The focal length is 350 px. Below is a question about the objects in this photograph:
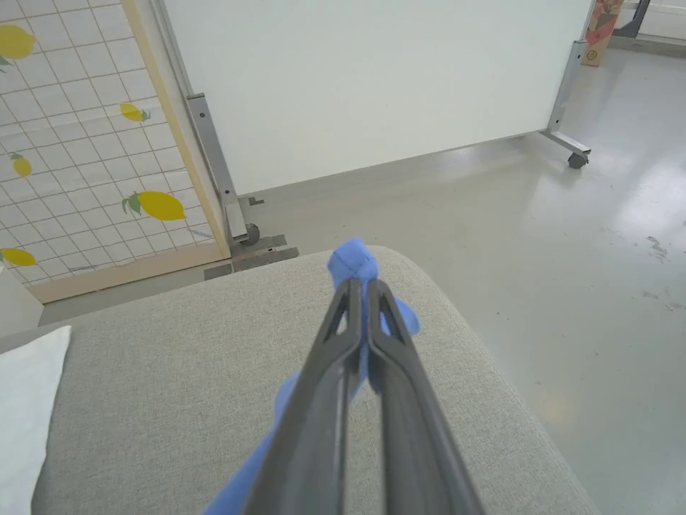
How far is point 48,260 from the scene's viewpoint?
81.6cm

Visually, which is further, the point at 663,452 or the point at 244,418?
the point at 663,452

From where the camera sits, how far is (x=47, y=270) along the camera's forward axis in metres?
0.832

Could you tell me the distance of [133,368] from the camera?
1.079ft

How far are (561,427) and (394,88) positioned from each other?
90.2 cm

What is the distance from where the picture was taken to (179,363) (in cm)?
33.3

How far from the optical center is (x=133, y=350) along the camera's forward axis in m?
0.347

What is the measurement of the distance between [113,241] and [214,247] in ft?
0.740

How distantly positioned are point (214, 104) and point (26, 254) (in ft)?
1.820

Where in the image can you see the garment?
(351, 259)

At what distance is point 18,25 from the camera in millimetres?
536

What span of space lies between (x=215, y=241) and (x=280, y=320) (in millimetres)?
619

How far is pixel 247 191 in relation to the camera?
1.051 metres

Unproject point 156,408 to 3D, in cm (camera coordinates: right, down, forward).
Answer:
(-15.8, 12.8, 29.7)

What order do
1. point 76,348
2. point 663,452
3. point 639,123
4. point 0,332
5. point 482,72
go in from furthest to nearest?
point 639,123 > point 482,72 > point 0,332 > point 663,452 > point 76,348

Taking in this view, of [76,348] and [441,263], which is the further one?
[441,263]

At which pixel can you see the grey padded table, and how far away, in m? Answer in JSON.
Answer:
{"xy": [180, 373], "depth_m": 0.324}

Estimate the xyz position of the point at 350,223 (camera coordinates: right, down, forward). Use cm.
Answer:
(2.3, -10.2, 105.7)

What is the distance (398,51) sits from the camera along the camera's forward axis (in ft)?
3.028
